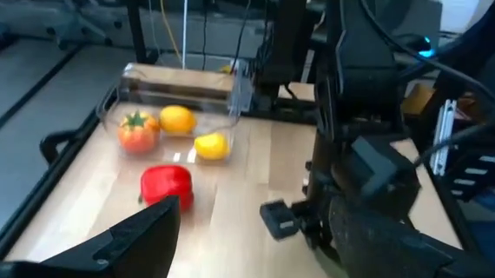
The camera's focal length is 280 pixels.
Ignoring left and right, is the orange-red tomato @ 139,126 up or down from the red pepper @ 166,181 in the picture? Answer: up
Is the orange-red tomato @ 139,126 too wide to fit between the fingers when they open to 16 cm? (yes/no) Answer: No.
